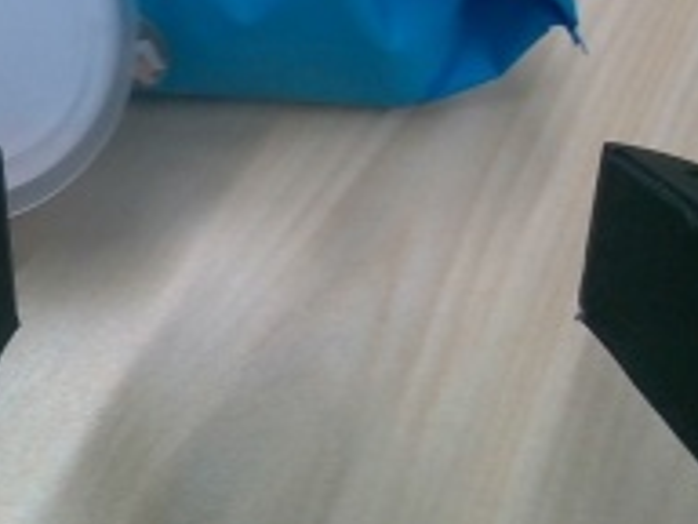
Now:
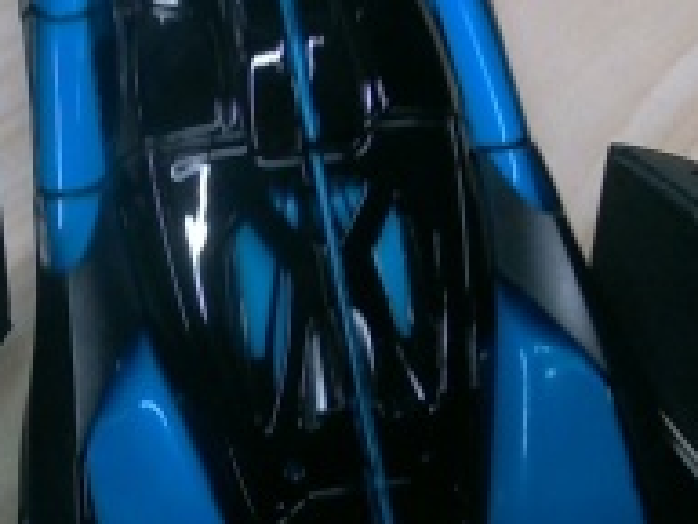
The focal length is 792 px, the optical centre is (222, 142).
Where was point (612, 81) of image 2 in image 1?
out of view
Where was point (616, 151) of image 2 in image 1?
on the gripper
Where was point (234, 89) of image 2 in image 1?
out of view
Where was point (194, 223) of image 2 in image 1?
out of view
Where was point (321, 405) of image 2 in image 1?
out of view
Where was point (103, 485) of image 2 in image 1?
out of view
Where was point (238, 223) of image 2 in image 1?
out of view
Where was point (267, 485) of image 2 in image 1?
out of view
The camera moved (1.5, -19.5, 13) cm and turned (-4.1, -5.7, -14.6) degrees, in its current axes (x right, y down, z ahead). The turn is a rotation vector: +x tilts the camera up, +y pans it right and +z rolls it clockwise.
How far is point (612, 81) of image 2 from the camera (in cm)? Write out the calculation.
Match in image 1: out of view, so can't triangulate
Depth ~ 13.1 cm
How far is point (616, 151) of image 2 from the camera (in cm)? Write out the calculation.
Match in image 1: it moves with the camera, so can't triangulate
Depth ~ 8.9 cm
